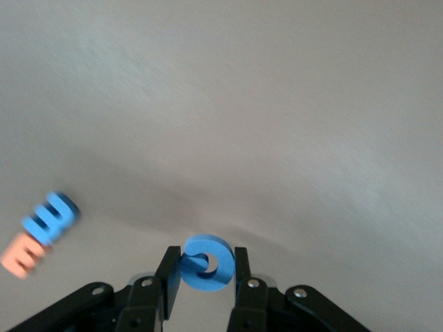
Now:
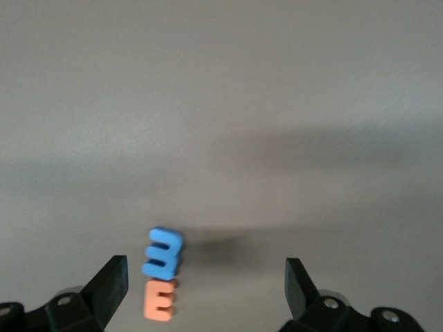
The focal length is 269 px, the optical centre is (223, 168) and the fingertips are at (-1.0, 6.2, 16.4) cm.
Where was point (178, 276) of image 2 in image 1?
[55, 245]
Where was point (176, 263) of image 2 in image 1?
[59, 234]
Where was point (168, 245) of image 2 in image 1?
[60, 214]
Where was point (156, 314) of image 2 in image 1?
[13, 266]
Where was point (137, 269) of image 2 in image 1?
[18, 217]
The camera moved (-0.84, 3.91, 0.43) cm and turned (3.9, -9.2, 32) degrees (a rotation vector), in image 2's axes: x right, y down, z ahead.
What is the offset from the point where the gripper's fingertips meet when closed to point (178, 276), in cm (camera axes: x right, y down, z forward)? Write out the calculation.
Same point in image 1: (55, 245)
Lens distortion: small
Without the rotation = (55, 245) rotated by (-3.9, 9.2, -32) degrees = (170, 322)
Disparity in y = 322 - 276 = 46 px
Pixels from centre = 322 - 168 = 154 px
Depth = (focal length · move down - pixels from centre · move ahead) / disparity = (269 · 3.91 - 154 · 0.43) / 46 = (1051.79 - 66.22) / 46 = 985.57 / 46 = 21.4 cm
Right of the camera = (x - centre x) · depth / focal length = (178 - 223) · 21.4 / 269 = -3.6 cm
Down from the camera = (y - centre y) · depth / focal length = (276 - 168) · 21.4 / 269 = 8.6 cm
From the fingertips = (right, down, depth) - fingertips = (-3.6, 8.6, 21.4) - (-1.0, 6.2, 16.4) = (-2.6, 2.4, 5.0) cm
Between the fingers? no
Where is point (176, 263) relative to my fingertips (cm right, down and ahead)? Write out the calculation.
Same point in image 1: (59, 234)
Lens distortion: small
Without the rotation = (59, 234) rotated by (-3.9, 9.2, -32) degrees = (168, 311)
Disparity in y = 311 - 263 = 48 px
Pixels from centre = 311 - 168 = 143 px
Depth = (focal length · move down - pixels from centre · move ahead) / disparity = (269 · 3.91 - 143 · 0.43) / 48 = (1051.79 - 61.49) / 48 = 990.3 / 48 = 20.6 cm
Right of the camera = (x - centre x) · depth / focal length = (176 - 223) · 20.6 / 269 = -3.6 cm
Down from the camera = (y - centre y) · depth / focal length = (263 - 168) · 20.6 / 269 = 7.3 cm
From the fingertips = (right, down, depth) - fingertips = (-3.6, 7.3, 20.6) - (-1.0, 6.2, 16.4) = (-2.6, 1.1, 4.2) cm
Between the fingers? no
